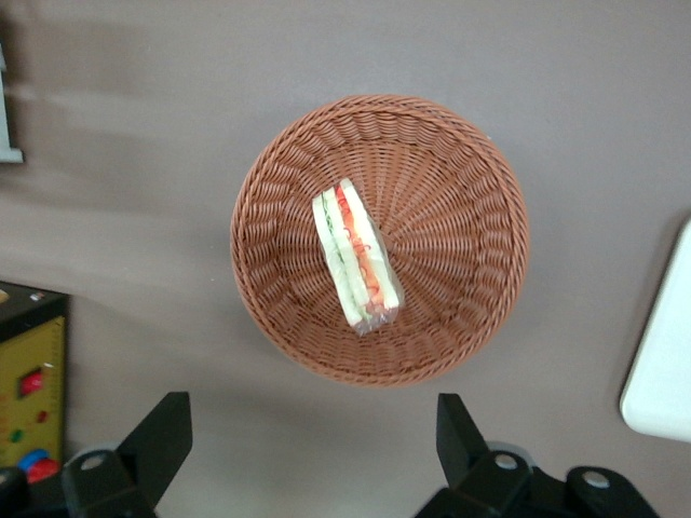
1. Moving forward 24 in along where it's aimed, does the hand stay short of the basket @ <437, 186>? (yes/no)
No
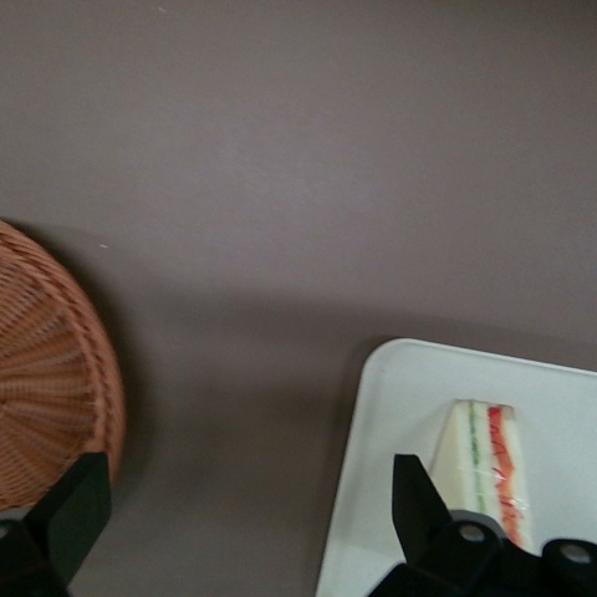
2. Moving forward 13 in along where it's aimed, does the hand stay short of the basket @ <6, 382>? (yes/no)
No
